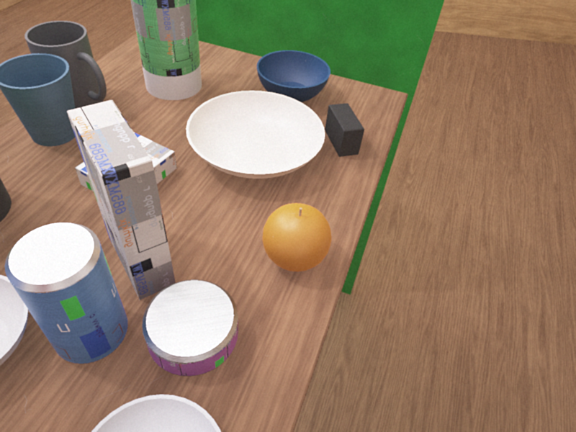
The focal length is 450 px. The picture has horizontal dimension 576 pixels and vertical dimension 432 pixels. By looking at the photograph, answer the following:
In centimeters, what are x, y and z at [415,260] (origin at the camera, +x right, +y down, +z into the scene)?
(46.3, 16.0, 161.5)

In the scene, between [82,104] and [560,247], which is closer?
[82,104]

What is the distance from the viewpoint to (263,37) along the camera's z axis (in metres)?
0.971

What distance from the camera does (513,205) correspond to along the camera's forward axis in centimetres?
185.4

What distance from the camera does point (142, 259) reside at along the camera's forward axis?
41.1 centimetres

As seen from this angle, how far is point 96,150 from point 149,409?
0.695 ft

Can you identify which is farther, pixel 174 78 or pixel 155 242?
pixel 174 78

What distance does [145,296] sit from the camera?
17.67 inches

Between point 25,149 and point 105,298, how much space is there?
1.119ft

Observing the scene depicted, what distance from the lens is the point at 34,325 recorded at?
42.2 cm

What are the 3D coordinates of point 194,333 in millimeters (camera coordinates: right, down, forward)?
(-82, 103, 390)

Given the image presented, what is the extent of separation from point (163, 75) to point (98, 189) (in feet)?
1.079

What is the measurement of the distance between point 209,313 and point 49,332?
129 mm

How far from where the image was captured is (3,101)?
2.080 m

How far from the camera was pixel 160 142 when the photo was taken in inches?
24.45

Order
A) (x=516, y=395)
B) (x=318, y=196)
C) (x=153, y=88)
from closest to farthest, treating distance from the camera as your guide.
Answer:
1. (x=318, y=196)
2. (x=153, y=88)
3. (x=516, y=395)

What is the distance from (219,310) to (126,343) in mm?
94

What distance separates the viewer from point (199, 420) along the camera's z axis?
14.11 inches

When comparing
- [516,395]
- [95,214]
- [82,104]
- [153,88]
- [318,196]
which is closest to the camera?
[95,214]

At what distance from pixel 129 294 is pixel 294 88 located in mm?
378

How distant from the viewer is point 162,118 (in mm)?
659

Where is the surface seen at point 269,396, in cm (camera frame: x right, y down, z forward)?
(-1.6, 15.9, 39.3)

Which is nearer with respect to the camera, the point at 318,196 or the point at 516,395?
the point at 318,196
